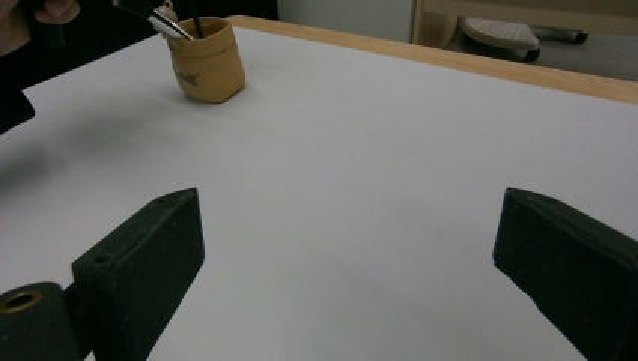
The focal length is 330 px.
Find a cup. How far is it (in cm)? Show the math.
Pixel: (205, 56)
Endpoints: (173, 69), (238, 51)
Span in the image = √((238 − 173)² + (69 − 51)²) = 67 px
True span ≈ 7.8 cm
Depth = focal length × true span ÷ span in the image = 330 × 7.8 ÷ 67 = 38.4 cm
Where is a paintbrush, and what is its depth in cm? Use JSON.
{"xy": [172, 27], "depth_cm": 34.3}
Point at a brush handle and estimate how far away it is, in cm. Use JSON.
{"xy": [47, 33], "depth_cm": 30.8}
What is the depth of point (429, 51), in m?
0.483
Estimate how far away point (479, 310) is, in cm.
19.0
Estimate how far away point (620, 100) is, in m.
0.355
